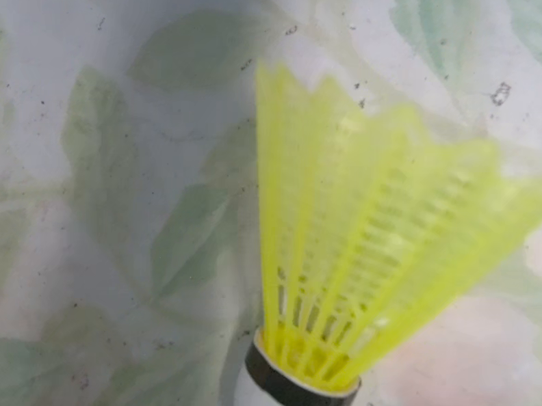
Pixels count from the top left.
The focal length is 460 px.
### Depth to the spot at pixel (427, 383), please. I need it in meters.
0.110m

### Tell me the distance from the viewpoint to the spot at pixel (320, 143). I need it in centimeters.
12.5cm

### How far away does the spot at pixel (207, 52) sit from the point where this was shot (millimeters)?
144mm

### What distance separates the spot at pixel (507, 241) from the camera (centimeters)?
10.9cm

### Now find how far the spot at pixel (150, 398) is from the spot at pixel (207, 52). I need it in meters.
0.097m

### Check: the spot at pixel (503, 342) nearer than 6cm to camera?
No

